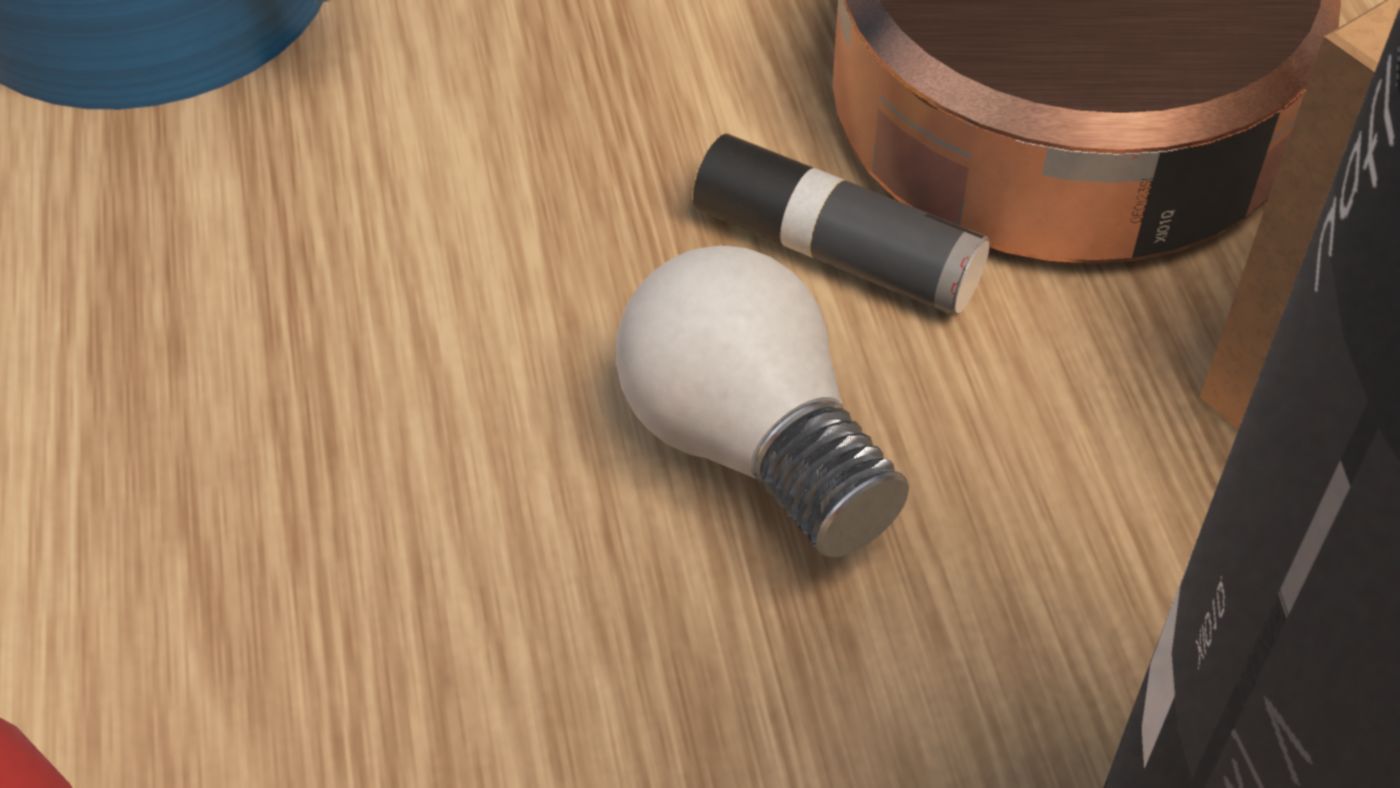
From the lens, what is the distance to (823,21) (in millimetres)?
352

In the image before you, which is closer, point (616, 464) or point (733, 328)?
point (733, 328)

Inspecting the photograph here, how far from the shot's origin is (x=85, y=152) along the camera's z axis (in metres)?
0.332

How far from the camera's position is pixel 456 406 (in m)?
0.295

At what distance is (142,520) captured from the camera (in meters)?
0.282

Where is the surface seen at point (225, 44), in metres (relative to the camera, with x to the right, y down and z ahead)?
(-0.088, -0.065, 0.336)

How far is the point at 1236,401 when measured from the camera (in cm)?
28.6

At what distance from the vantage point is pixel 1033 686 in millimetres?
263

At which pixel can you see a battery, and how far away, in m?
(841, 223), 0.302 m

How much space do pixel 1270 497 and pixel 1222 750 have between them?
28 mm

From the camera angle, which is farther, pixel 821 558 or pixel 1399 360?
pixel 821 558

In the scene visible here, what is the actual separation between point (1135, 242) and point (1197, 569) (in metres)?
0.146

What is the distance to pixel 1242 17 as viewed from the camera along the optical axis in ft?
0.980

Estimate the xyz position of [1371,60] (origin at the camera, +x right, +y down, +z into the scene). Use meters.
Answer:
(0.085, -0.042, 0.230)

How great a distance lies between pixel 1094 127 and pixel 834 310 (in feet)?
0.173

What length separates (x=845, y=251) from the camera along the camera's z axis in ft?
0.994

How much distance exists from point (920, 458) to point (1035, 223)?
0.046 metres

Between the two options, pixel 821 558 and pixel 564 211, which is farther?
pixel 564 211
